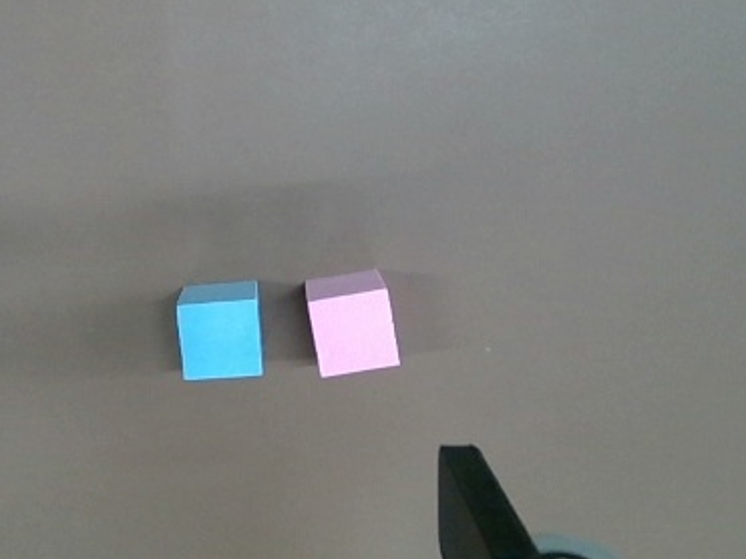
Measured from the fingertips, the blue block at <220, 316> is 43 cm away.
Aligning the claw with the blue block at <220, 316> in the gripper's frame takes 2 cm left and 9 cm down.
